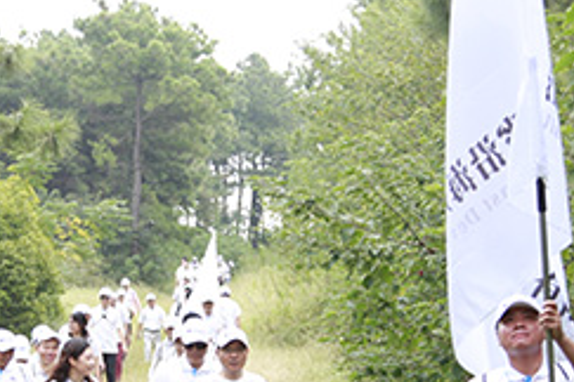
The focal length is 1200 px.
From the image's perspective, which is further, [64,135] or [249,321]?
[249,321]

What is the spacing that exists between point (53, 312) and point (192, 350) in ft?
68.9

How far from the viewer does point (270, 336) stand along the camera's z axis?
108ft

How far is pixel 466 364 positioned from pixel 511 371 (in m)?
0.21

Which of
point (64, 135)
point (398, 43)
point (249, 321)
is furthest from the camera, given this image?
point (249, 321)

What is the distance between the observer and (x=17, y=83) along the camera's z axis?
7439 centimetres

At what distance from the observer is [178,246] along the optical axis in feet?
228

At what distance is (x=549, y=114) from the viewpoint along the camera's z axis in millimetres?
5138

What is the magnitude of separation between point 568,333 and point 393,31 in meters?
23.6

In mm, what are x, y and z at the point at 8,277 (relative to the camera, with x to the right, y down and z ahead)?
(-6521, 2014, 27626)

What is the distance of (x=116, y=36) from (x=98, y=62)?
2.07 meters

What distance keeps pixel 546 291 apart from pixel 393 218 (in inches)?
180

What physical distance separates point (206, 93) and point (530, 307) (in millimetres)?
67044

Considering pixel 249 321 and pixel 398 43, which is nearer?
pixel 398 43

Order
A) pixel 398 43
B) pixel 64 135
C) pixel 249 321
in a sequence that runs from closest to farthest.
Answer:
pixel 64 135, pixel 398 43, pixel 249 321

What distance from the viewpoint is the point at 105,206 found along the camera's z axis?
58259 millimetres

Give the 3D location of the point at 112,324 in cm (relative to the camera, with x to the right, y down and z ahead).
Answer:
(-288, 220, 1955)

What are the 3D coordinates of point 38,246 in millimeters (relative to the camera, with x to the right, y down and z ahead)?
(-5998, 1340, 28627)

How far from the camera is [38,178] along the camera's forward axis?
4671 centimetres

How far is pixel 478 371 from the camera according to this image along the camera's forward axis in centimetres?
535

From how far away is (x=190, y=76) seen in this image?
230 ft

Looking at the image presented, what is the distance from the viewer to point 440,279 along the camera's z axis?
9.23 meters
